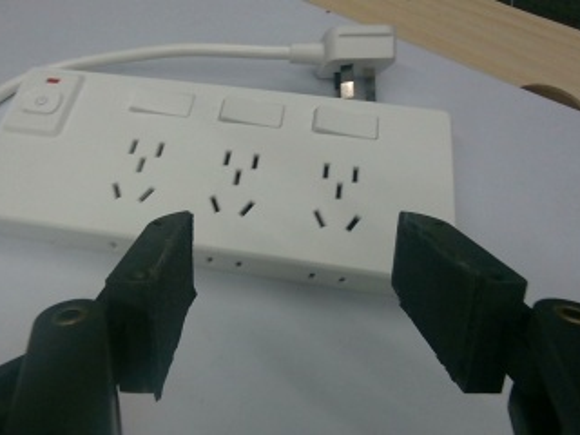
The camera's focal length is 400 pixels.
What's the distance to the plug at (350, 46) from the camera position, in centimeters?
About 19.5 centimeters
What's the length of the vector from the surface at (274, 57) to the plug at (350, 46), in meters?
About 0.039 meters
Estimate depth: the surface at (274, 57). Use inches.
About 8.1 inches
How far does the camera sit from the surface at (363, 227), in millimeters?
About 164 millimeters
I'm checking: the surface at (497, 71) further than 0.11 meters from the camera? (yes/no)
Yes
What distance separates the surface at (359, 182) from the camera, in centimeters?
About 17.3 centimeters
